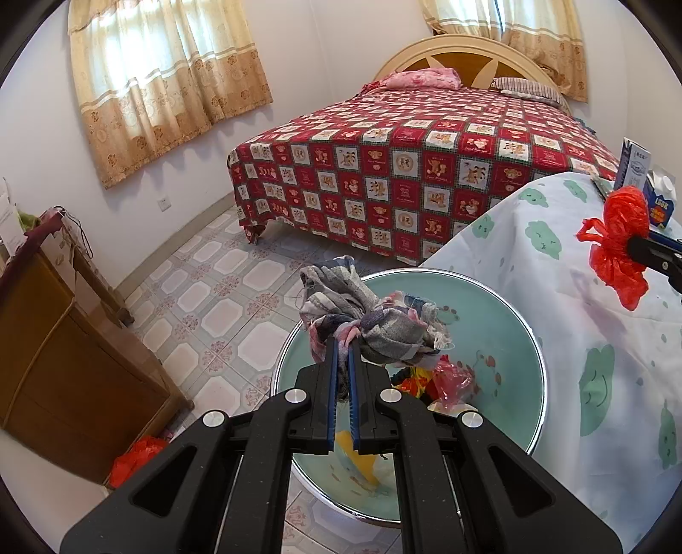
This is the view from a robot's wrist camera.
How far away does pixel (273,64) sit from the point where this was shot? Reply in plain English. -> The depth is 172.1 centimetres.
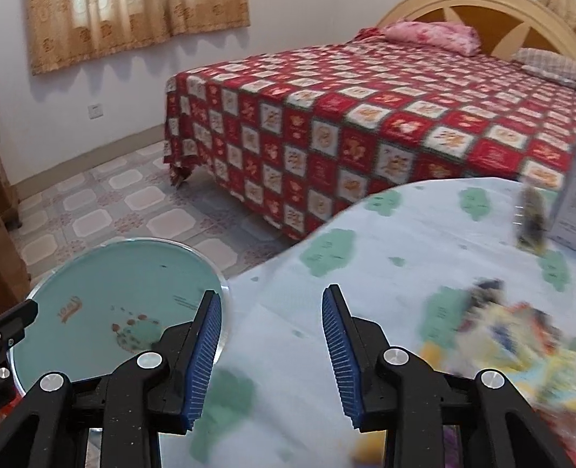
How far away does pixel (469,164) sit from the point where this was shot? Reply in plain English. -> The depth is 52.0 centimetres.
